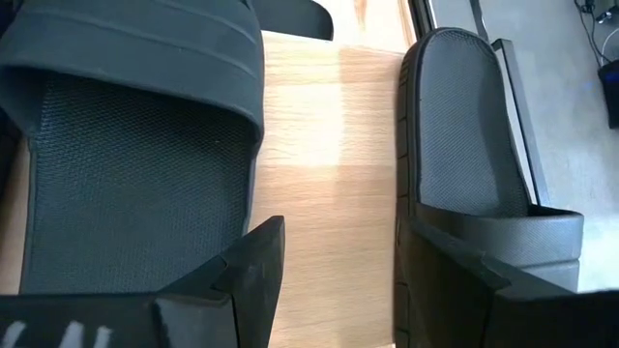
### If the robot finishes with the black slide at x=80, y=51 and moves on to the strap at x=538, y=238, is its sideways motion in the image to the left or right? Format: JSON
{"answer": "right"}

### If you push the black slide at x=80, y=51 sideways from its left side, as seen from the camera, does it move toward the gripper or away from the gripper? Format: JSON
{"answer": "toward the gripper"}

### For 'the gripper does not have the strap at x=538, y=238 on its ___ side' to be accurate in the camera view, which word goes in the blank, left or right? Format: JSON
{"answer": "left"}

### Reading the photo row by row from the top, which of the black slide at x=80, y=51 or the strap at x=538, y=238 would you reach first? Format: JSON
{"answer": "the black slide"}

